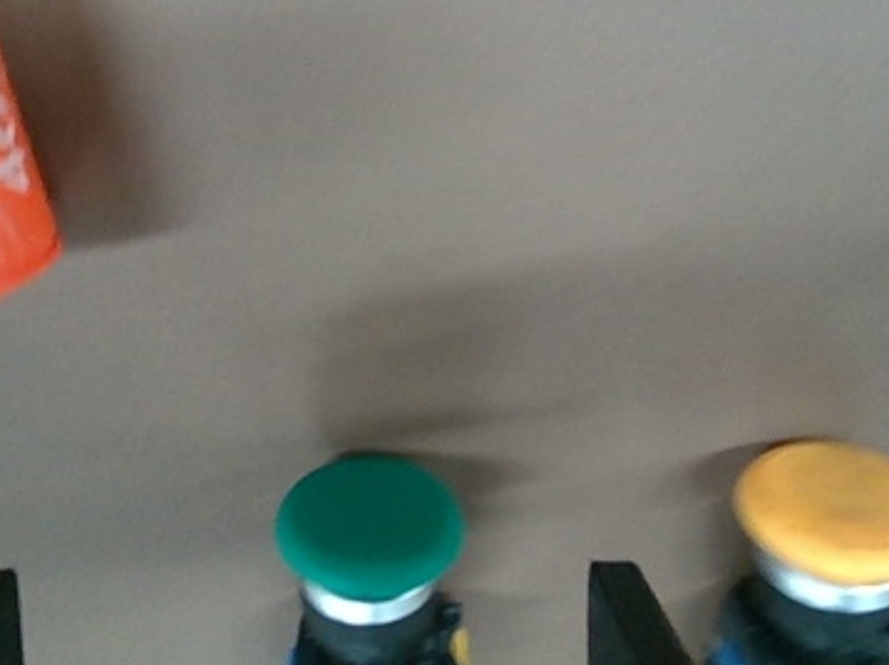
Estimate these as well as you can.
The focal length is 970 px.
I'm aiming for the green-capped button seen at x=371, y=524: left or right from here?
My answer: right.
